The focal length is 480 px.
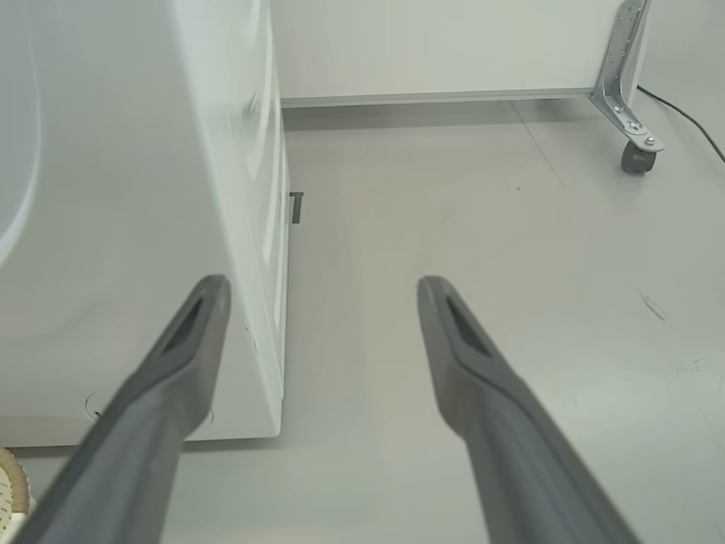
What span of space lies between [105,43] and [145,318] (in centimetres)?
17.7

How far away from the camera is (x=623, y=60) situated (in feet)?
2.719

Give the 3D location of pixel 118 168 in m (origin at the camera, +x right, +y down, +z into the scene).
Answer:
(-0.116, -0.049, 0.216)

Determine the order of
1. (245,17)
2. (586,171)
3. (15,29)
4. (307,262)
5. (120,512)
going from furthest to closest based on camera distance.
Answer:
(586,171), (307,262), (245,17), (15,29), (120,512)

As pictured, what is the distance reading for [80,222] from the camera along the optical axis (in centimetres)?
23.6

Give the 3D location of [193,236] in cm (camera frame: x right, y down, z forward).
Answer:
(-9.2, -1.9, 25.3)

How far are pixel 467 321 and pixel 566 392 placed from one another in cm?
48.7

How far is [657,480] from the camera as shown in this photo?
0.469 m

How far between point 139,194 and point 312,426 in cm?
32.2

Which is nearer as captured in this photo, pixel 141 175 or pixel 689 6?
pixel 141 175

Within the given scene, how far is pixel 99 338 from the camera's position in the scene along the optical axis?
30.9 centimetres

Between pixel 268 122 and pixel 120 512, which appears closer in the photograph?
pixel 120 512

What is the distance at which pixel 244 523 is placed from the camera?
16.34 inches

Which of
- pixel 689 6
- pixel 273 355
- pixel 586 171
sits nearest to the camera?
pixel 273 355

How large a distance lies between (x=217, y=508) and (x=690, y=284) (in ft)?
1.998

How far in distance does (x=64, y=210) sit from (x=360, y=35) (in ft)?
2.120

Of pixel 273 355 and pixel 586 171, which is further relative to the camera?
pixel 586 171

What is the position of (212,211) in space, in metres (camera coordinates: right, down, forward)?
(-0.077, -0.031, 0.242)

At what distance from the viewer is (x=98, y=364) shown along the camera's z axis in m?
0.331

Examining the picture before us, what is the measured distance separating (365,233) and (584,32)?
48.8cm

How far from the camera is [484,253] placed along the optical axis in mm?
670

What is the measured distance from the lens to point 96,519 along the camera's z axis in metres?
0.055

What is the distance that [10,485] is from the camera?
0.316m
